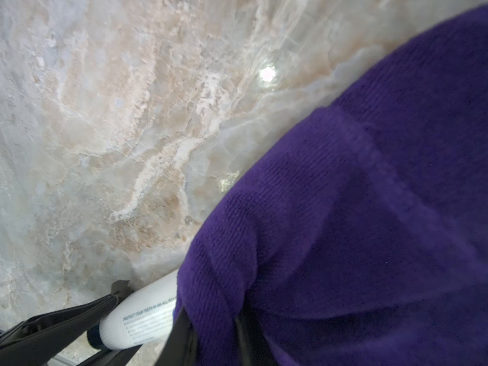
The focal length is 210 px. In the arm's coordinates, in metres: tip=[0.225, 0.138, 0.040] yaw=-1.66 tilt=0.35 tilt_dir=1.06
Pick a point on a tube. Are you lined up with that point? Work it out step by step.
Tube: at (145, 314)
Spot straight below the gripper: (240, 255)
Offset right in the image ≈ -0.057 m
Offset up in the image ≈ -0.041 m
Image right, in the arm's axes = (cos(yaw), sin(yaw)) = (cos(-1.66), sin(-1.66)) = (-0.089, -0.996)
Image up, in the arm's axes = (-sin(yaw), cos(yaw)) = (0.996, -0.089)
Move = offset right × image right + offset up × image up = -0.057 × (-0.089, -0.996) + (-0.041) × (0.996, -0.089) = (-0.036, 0.060) m
Target = tip + move = (0.225, 0.138) + (-0.036, 0.060) = (0.189, 0.198) m
Distance to move = √((-0.036)² + 0.060²) = 0.070 m
Lined up (within 0.02 m)? 0.070 ≥ 0.02, so no
